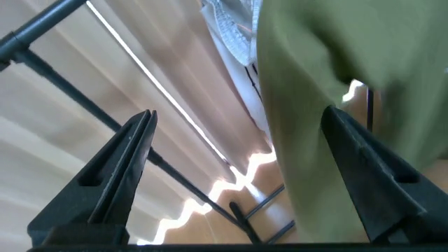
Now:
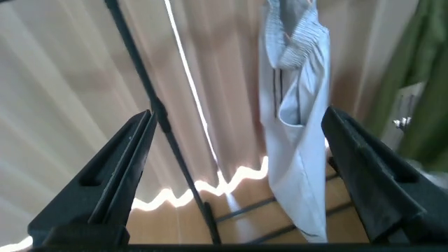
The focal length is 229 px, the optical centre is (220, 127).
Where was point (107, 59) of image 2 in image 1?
[81, 108]
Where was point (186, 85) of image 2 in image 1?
[167, 103]
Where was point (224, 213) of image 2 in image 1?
[251, 206]
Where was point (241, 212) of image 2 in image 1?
[268, 200]
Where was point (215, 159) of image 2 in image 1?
[223, 158]
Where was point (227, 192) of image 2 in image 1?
[248, 184]
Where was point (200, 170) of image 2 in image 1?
[213, 172]
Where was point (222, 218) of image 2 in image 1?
[251, 211]
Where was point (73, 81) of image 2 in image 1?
[58, 140]
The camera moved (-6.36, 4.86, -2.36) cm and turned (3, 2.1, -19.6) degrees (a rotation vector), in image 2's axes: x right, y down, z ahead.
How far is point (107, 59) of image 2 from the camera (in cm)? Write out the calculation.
Match in image 1: (81, 108)
Lens distortion: small
Corrected for the turn = (81, 108) rotated by (-3, -2.1, 19.6) degrees = (83, 72)
Disparity in x = 83 − 107 = -24 px
Pixels from centre = 83 − 220 = -137 px
Depth = (focal length × move right − pixels from centre × move ahead) / disparity = (229 × (-6.36) − (-137) × (-2.36)) / (-24) = (-1456.44 − 323.32) / (-24) = -1779.76 / (-24) = 74.2 cm
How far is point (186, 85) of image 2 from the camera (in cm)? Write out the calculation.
Match in image 1: (167, 103)
Lens distortion: small
Corrected for the turn = (167, 103) rotated by (-3, -2.1, 19.6) degrees = (168, 97)
Disparity in x = 168 − 186 = -18 px
Pixels from centre = 168 − 220 = -52 px
Depth = (focal length × move right − pixels from centre × move ahead) / disparity = (229 × (-6.36) − (-52) × (-2.36)) / (-18) = (-1456.44 − 122.72) / (-18) = -1579.16 / (-18) = 87.7 cm
